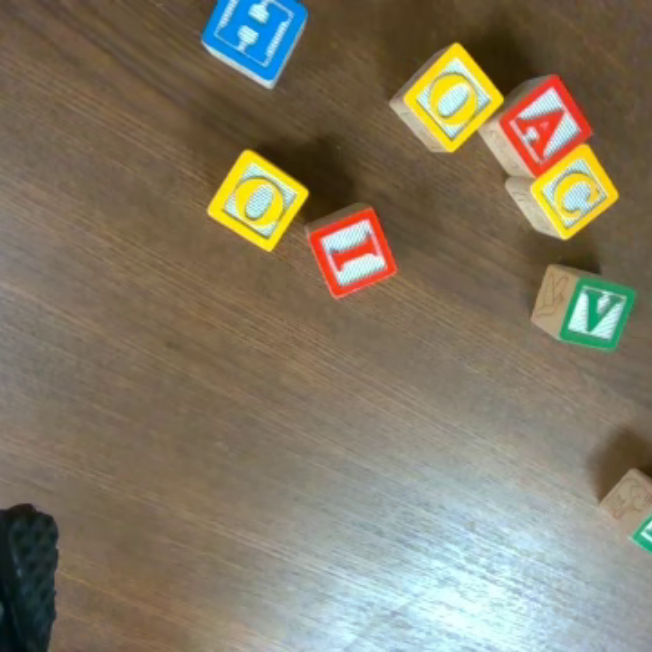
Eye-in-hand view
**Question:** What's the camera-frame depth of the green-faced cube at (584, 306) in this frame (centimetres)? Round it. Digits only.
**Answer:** 26

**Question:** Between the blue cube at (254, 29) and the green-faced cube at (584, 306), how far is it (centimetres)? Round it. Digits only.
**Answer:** 18

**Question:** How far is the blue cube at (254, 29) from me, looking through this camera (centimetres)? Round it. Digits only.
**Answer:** 22

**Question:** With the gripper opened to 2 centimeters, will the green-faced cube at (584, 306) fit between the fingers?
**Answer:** No

